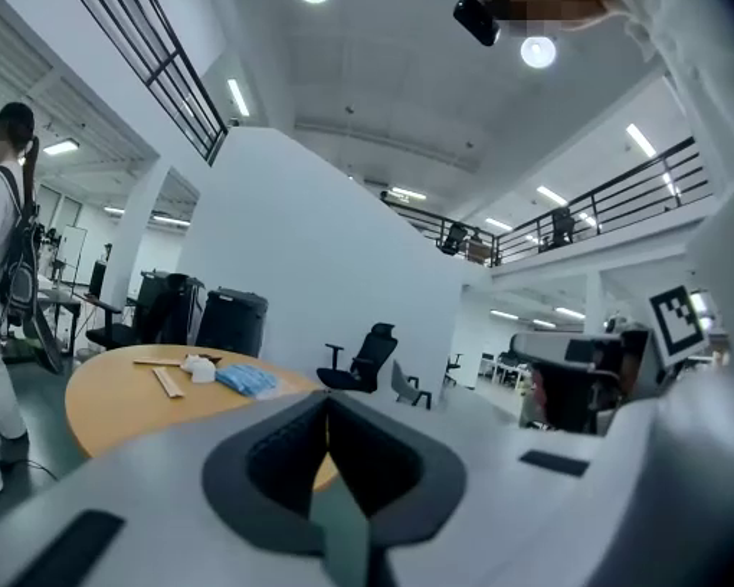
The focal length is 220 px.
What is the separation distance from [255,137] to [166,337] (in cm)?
295.1

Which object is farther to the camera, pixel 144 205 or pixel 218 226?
pixel 218 226

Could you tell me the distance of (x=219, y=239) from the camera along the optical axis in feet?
7.496

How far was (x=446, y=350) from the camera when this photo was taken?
2.776 meters

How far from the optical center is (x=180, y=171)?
1.789 meters

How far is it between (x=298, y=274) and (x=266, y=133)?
7.389ft

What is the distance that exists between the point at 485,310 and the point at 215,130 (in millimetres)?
7226

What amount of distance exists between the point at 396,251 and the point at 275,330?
5.818 feet

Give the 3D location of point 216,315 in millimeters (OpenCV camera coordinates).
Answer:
(-1325, 213, 1642)

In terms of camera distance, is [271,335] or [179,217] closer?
[271,335]

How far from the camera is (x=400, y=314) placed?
105.61 inches

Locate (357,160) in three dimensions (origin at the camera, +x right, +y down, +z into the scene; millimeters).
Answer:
(-186, -4122, 6073)

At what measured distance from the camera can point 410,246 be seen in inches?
109.80

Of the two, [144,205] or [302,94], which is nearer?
[144,205]

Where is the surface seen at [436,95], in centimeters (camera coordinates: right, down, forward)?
(166.5, -418.4, 363.9)

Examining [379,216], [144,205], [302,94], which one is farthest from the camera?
[302,94]

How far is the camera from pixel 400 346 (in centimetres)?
265.1

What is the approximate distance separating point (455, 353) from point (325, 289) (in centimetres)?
443.8

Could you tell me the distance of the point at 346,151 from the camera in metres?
5.732

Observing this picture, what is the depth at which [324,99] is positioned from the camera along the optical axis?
4.094 metres

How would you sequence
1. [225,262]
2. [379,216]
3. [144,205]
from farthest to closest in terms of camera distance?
[379,216], [225,262], [144,205]

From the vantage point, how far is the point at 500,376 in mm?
6808

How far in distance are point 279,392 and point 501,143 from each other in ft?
22.030
